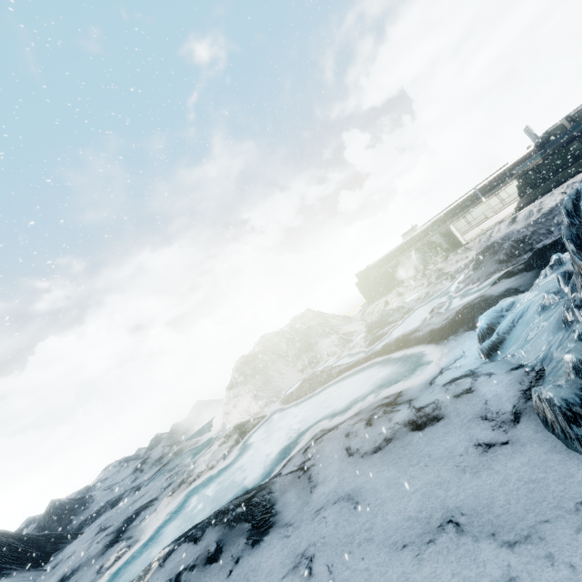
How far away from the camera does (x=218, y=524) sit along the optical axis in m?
8.69

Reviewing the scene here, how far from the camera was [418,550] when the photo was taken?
4555mm

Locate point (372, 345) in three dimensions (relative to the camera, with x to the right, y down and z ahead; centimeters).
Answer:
(593, 394, 2120)

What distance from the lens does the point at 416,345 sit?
14.7 m

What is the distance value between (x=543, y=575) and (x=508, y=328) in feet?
22.2

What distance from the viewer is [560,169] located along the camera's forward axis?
2745cm

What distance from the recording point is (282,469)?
11016 millimetres

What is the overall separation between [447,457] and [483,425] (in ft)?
3.36

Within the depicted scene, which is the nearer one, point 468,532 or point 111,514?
point 468,532

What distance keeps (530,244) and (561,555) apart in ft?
58.3

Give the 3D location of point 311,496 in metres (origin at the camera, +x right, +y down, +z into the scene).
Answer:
(0.57, 5.69, 8.08)

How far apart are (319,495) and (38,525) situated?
44535mm

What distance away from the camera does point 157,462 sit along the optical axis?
35344mm

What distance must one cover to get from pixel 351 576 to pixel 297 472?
17.3 feet

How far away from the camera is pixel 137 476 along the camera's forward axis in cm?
3831

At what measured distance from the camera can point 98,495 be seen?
36625mm

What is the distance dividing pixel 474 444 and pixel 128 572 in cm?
1553

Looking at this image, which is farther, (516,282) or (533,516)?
(516,282)

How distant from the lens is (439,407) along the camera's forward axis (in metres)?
7.57

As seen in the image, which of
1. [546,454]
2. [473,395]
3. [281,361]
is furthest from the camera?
[281,361]

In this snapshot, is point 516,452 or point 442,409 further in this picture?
point 442,409

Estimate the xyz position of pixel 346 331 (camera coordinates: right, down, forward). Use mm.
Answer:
(6648, 4811, 34594)

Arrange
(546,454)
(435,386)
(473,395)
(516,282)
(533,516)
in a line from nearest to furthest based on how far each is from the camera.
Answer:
(533,516), (546,454), (473,395), (435,386), (516,282)
